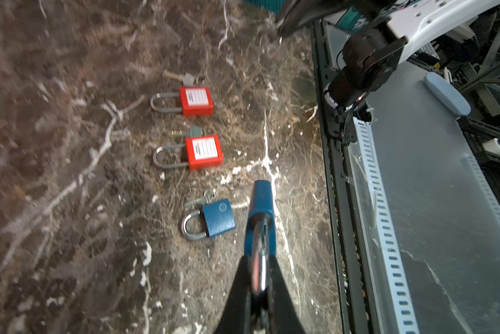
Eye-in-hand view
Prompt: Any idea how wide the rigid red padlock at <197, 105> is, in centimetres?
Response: about 3.8 centimetres

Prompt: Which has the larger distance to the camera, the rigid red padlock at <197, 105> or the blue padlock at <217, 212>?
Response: the rigid red padlock

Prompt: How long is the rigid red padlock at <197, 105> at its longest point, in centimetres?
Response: about 9.2 centimetres

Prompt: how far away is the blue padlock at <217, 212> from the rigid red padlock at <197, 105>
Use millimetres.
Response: about 151 millimetres

